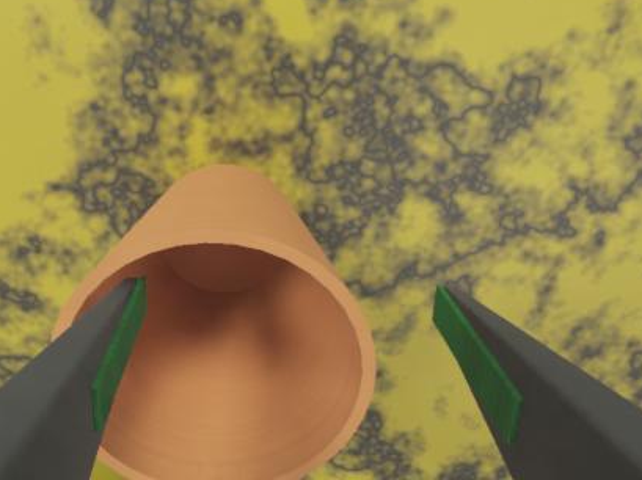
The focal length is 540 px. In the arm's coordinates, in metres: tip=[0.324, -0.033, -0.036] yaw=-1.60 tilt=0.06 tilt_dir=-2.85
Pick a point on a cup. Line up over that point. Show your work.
Cup: pixel (231, 338)
Going straight down, the gripper lands at: (275, 201)
Gap right in the image ≈ -0.014 m
Gap up in the image ≈ -0.040 m
Image right, in the arm's axes = (cos(yaw), sin(yaw)) = (cos(-1.60), sin(-1.60)) = (-0.029, -1.000)
Image up, in the arm's axes = (-sin(yaw), cos(yaw)) = (1.000, -0.029)
Move = gap right × image right + gap up × image up = -0.014 × (-0.029, -1.000) + (-0.040) × (1.000, -0.029) = (-0.040, 0.015) m
Target = tip + move = (0.324, -0.033) + (-0.040, 0.015) = (0.284, -0.018) m
Length of the move = √((-0.040)² + 0.015²) = 0.043 m
Lined up to begin with (within 0.02 m)? 0.043 ≥ 0.02, so no
